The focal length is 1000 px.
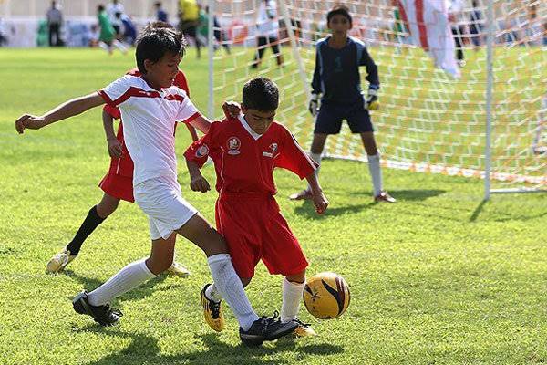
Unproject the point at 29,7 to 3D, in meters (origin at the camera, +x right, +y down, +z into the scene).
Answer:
(-11.88, -8.50, 48.69)

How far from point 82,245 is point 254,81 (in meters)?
2.59

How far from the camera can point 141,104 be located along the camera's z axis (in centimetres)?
486

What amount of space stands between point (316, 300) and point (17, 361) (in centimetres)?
147

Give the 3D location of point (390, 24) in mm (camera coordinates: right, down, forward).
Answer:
(1296, -1750, 11062)

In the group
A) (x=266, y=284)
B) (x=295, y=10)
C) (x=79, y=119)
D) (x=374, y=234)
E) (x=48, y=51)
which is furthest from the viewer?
(x=48, y=51)

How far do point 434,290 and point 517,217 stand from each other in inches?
98.3

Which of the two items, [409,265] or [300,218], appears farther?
[300,218]

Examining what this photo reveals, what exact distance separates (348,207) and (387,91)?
4.71m

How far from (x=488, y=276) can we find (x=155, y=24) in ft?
8.39

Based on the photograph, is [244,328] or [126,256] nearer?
[244,328]

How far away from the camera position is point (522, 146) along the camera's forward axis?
10.6 metres

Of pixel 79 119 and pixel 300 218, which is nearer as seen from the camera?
pixel 300 218

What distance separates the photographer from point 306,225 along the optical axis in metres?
7.73

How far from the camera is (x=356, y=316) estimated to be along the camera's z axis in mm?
5352

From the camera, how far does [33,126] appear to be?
15.5ft

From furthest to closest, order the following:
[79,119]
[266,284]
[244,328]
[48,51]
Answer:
[48,51]
[79,119]
[266,284]
[244,328]

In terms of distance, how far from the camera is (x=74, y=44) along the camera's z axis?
45.7m

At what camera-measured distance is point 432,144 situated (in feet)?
39.3

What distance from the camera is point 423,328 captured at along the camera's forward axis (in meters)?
5.12

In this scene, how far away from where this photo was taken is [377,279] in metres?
6.09

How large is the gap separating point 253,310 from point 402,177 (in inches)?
207

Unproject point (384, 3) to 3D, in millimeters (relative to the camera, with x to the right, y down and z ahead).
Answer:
(1240, -2005, 11188)
